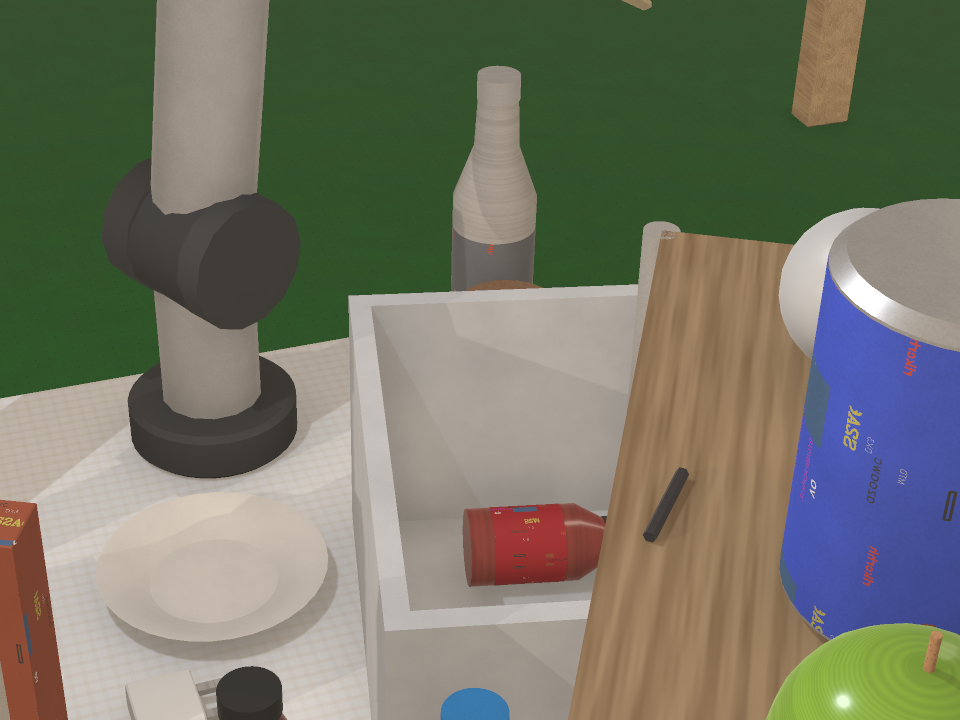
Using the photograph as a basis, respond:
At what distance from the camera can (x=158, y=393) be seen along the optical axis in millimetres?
1189

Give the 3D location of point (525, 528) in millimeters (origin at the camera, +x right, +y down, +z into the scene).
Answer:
(28, 103, 1055)

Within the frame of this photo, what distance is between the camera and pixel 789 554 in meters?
0.48

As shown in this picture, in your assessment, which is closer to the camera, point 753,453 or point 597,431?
point 753,453

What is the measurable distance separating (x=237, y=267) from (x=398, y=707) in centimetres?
36.9

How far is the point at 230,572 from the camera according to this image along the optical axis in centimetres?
108.1

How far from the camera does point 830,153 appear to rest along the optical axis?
3.27 meters

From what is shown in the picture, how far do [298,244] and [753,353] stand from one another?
22.78 inches

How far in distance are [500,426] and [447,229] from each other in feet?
6.27

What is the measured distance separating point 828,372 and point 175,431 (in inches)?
30.44

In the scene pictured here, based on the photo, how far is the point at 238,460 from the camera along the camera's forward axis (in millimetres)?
1161

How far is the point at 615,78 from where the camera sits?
353.8 centimetres

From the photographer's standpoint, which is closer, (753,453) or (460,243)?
(753,453)

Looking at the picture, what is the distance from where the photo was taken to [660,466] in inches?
21.25

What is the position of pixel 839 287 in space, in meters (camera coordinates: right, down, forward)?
(0.089, -0.018, 0.427)

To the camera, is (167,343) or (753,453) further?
(167,343)

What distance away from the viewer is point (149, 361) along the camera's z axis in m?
2.62
